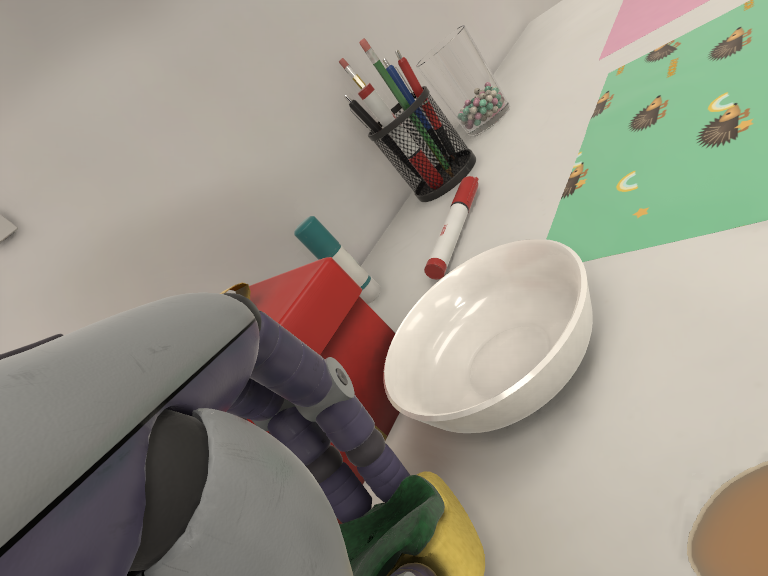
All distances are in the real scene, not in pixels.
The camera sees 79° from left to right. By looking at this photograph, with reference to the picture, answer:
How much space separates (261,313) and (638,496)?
5.85 inches

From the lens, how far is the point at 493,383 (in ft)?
0.820

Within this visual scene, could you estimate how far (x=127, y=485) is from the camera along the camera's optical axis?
6.3 cm

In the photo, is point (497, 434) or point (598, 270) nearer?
point (497, 434)

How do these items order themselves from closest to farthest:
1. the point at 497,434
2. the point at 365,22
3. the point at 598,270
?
the point at 497,434 → the point at 598,270 → the point at 365,22

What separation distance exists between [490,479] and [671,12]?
0.497m

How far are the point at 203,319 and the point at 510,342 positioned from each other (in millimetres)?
196

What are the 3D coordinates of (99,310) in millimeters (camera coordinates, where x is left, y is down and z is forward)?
(226, 18, 373)

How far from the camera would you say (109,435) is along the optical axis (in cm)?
6.4

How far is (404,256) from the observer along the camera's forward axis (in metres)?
0.474

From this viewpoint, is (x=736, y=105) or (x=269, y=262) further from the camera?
(x=269, y=262)

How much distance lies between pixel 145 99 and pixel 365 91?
20.9 centimetres

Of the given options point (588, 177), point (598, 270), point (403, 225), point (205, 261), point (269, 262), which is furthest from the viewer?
point (403, 225)

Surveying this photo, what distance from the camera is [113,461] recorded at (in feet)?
0.205

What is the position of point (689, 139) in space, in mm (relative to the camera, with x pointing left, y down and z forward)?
(-194, -95, 299)

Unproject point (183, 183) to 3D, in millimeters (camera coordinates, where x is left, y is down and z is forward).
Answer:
(184, -96, 430)

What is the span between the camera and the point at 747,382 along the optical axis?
6.81 inches

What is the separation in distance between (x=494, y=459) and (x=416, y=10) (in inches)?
26.14

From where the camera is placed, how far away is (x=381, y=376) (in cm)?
29.2

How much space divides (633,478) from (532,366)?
0.074 meters

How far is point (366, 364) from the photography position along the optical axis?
0.286m

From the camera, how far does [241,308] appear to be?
0.406 ft
